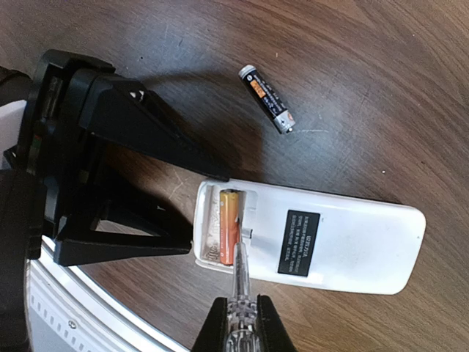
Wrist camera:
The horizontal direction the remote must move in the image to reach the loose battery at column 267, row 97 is left.
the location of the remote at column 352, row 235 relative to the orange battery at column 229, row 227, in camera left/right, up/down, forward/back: 2.6 in to the right, 0.1 in down and 0.4 in back
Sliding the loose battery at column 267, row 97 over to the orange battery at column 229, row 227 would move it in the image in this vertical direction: down.
